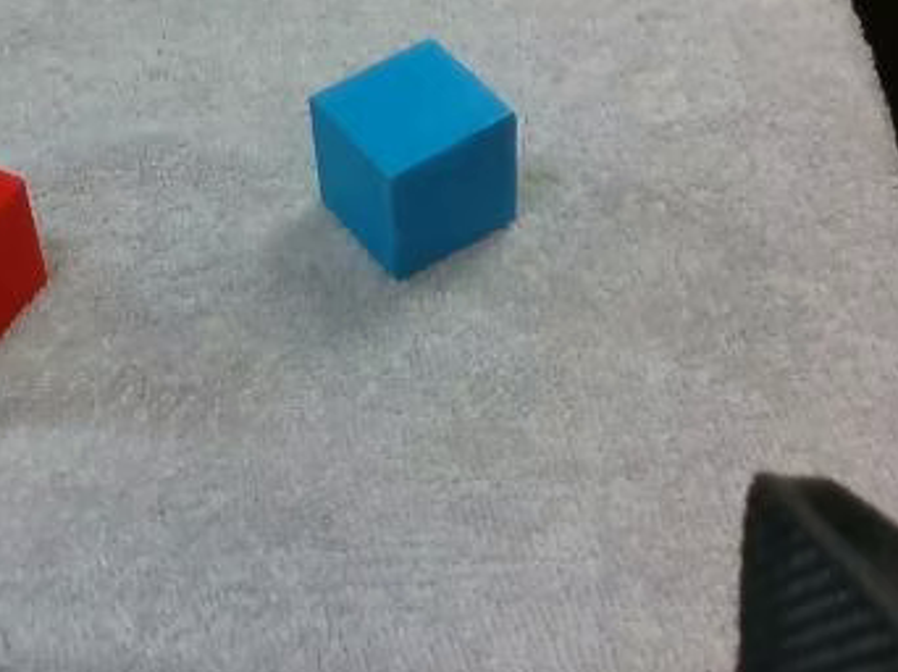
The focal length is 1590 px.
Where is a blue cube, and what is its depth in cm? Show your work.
Pixel: (413, 137)
Edge pixels: (373, 65), (464, 246)
Apparent size = sqrt((464 - 373)^2 + (246 - 65)^2) = 203 px
True size ≈ 5.4 cm
Depth = focal length * true size / apparent size = 1590 * 5.4 / 203 = 42.3 cm
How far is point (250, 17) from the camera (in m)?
0.504
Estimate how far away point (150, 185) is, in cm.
45.6
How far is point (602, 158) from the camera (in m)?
0.449
